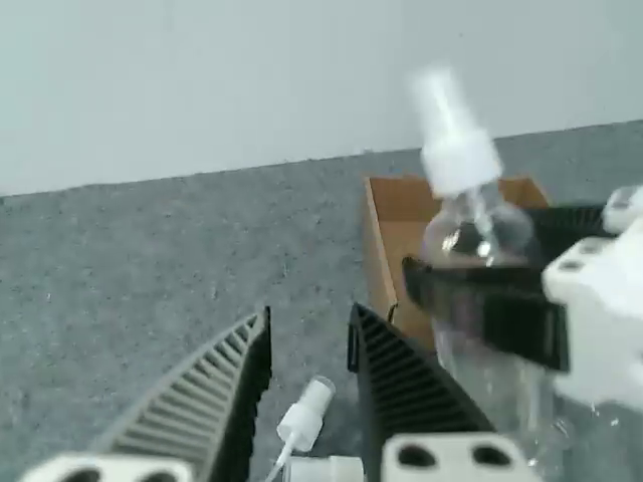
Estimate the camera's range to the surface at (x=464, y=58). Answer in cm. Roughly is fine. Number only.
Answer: 47
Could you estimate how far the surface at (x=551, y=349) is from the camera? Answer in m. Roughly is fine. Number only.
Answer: 0.11
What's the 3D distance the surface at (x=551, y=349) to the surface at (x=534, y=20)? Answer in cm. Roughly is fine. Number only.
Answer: 47
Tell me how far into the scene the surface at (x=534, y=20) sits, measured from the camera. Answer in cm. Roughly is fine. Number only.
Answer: 47
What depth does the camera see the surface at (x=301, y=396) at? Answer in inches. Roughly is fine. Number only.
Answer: 10
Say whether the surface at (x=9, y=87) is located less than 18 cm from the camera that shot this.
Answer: no
